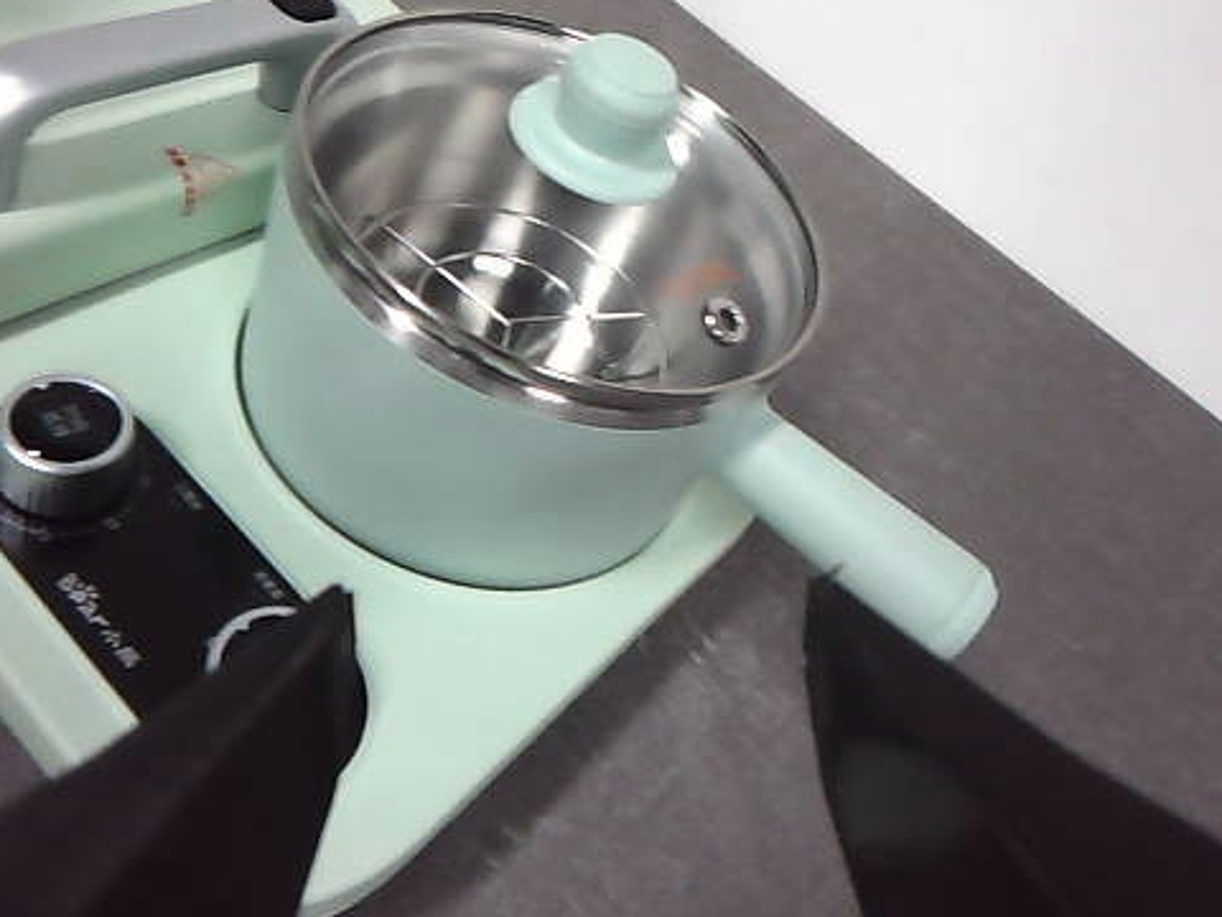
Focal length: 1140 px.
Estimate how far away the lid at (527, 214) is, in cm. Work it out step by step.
True size ≈ 15.6 cm
Edges: (289, 169), (816, 269)
Size in pixels = √((816 − 289)² + (269 − 169)²) = 536 px
Depth = focal length × true size ÷ size in pixels = 1140 × 15.6 ÷ 536 = 33.2 cm
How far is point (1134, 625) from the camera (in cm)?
51.4
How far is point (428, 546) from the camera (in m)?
0.321
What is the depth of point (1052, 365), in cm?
63.4
